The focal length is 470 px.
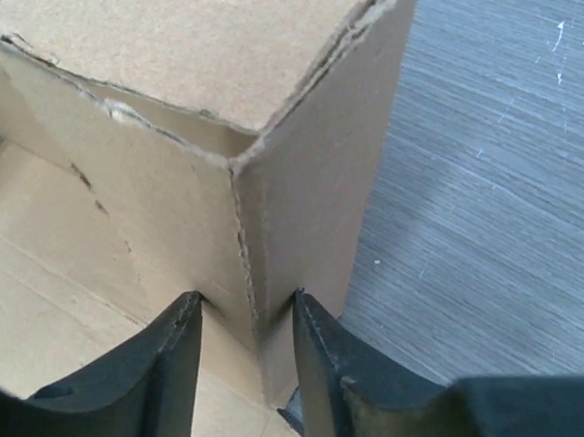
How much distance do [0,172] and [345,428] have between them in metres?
0.31

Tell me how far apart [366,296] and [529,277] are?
7.8cm

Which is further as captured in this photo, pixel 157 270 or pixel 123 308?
pixel 123 308

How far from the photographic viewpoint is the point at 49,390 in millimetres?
70

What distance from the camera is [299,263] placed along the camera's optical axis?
0.432ft

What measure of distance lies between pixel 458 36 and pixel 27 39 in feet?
0.82

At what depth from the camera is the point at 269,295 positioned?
0.12m

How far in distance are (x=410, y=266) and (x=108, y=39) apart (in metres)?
0.19

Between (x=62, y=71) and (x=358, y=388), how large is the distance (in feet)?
0.27

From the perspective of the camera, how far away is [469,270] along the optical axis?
0.788 feet

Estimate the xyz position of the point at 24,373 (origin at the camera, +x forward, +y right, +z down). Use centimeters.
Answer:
(24.7, -15.2, 8.8)

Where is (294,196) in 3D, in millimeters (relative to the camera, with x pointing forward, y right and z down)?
(104, 0, -5)

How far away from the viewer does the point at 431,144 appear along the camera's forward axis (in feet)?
0.86

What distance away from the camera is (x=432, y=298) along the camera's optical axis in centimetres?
23.8

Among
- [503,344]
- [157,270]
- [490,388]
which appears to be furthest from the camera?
[503,344]

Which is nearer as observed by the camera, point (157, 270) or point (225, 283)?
point (225, 283)

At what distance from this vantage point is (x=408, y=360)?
23.1 cm

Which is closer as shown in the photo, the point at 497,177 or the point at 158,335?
the point at 158,335

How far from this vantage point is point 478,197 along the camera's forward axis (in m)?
0.25

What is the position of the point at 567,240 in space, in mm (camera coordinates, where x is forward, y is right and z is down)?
(238, 134, 11)

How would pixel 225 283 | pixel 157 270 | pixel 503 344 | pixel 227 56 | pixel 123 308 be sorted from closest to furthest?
pixel 227 56
pixel 225 283
pixel 157 270
pixel 503 344
pixel 123 308

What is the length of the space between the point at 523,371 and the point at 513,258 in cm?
5.4

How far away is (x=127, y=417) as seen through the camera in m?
0.06
